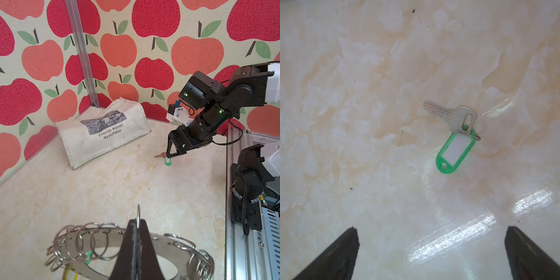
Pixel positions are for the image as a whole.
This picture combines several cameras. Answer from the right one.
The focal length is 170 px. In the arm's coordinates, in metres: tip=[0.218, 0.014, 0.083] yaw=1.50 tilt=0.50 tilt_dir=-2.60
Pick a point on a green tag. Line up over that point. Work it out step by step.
Green tag: at (454, 151)
Where the gripper would land: (452, 191)
Offset right in the image ≈ 0.001 m
Offset up in the image ≈ 0.036 m
Image right, in the arm's axes = (cos(yaw), sin(yaw)) = (cos(1.50), sin(1.50)) = (0.071, 0.997)
Image up, in the arm's axes = (-sin(yaw), cos(yaw)) = (-0.997, 0.071)
Move = offset right × image right + offset up × image up = 0.001 × (0.071, 0.997) + 0.036 × (-0.997, 0.071) = (-0.036, 0.004) m
New position = tip + move = (0.218, 0.014) + (-0.036, 0.004) = (0.182, 0.018) m
Length of the move = √((-0.036)² + 0.004²) = 0.036 m
Already lined up (within 0.02 m)? 0.036 ≥ 0.02, so no
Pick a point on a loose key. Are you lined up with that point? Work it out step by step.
Loose key: at (449, 115)
Where the gripper would land: (452, 191)
Offset right in the image ≈ -0.003 m
Offset up in the image ≈ 0.069 m
Image right, in the arm's axes = (cos(yaw), sin(yaw)) = (cos(1.50), sin(1.50)) = (0.071, 0.997)
Image up, in the arm's axes = (-sin(yaw), cos(yaw)) = (-0.997, 0.071)
Move = offset right × image right + offset up × image up = -0.003 × (0.071, 0.997) + 0.069 × (-0.997, 0.071) = (-0.069, 0.002) m
New position = tip + move = (0.218, 0.014) + (-0.069, 0.002) = (0.149, 0.016) m
Length of the move = √((-0.069)² + 0.002²) = 0.069 m
Lined up (within 0.02 m)? 0.069 ≥ 0.02, so no
